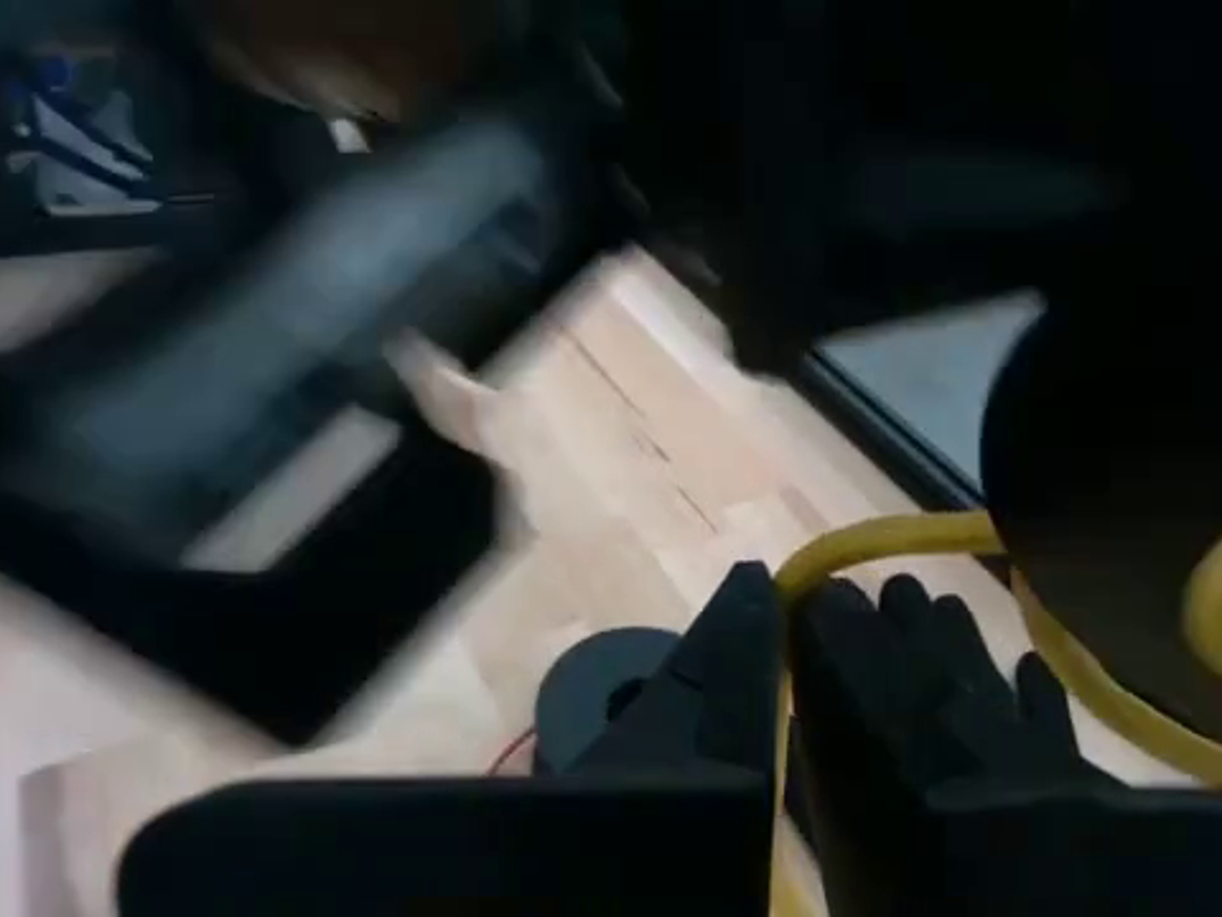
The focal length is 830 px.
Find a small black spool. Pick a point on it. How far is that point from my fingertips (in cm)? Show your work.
Where the fingertips would meet: at (787, 604), depth ≈ 10.9 cm
Small black spool: at (596, 676), depth ≈ 26.2 cm
Ahead = object depth - fingertip depth = 26.2 - 10.9 = 15.3 cm
Right of the fingertips ≈ -4.5 cm
Down from the fingertips ≈ 4.9 cm
Distance = sqrt(ahead^2 + right^2 + down^2) = sqrt(15.3^2 + (-4.5)^2 + 4.9^2) = 16.7 cm
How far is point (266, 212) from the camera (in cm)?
6.3
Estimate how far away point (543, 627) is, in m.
0.314
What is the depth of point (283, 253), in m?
0.061
